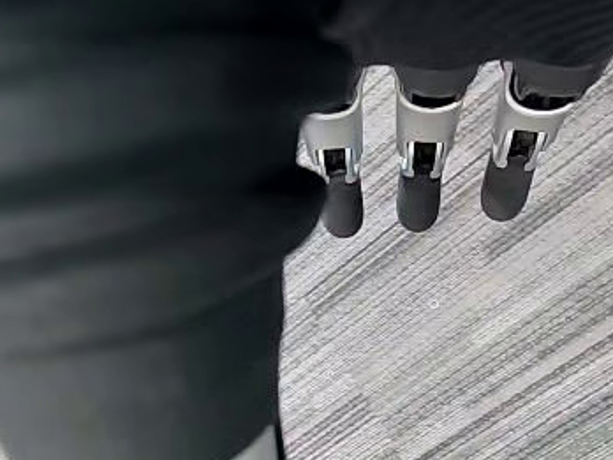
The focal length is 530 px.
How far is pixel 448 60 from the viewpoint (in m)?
0.089

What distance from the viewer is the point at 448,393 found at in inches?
23.14

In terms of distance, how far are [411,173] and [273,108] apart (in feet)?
0.401

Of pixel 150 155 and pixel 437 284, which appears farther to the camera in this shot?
pixel 437 284

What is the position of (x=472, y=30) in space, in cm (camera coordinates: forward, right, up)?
(7.9, 2.5, 3.0)

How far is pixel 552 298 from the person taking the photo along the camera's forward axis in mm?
548

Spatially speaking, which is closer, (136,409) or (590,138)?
(136,409)

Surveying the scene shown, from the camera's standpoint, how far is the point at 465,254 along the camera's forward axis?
0.596 m

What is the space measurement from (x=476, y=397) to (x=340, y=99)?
0.579 metres

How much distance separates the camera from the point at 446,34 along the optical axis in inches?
3.14

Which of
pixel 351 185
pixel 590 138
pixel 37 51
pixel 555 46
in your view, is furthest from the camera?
pixel 590 138

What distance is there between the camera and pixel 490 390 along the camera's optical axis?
56.6 centimetres

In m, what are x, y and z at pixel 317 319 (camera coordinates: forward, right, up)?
(0.667, 0.016, -0.113)

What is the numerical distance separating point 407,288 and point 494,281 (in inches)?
4.00

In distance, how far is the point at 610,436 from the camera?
506 mm

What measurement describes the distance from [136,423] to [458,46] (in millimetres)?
69

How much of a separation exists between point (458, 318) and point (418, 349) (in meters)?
0.061

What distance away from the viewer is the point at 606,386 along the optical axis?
1.682 ft

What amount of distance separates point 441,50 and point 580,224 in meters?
0.534

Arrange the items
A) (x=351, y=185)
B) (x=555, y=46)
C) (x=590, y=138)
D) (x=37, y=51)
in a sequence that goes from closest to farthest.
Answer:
(x=37, y=51), (x=555, y=46), (x=351, y=185), (x=590, y=138)

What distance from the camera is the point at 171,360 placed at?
0.177 ft

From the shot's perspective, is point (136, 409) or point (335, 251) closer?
point (136, 409)

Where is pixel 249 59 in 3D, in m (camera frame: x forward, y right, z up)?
(0.049, -0.005, 0.015)
